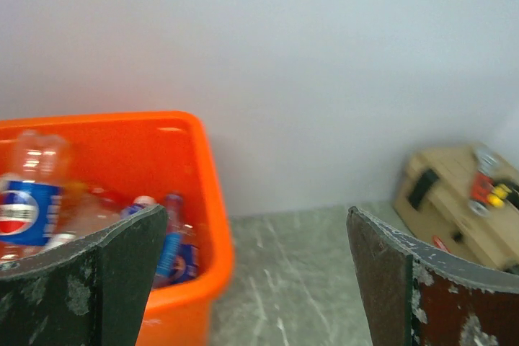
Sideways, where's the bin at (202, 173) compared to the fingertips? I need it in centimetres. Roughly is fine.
8cm left
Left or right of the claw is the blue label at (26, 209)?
Left
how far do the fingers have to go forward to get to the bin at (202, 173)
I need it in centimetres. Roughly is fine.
~17cm
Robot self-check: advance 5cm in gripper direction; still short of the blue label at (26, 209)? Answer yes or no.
Yes
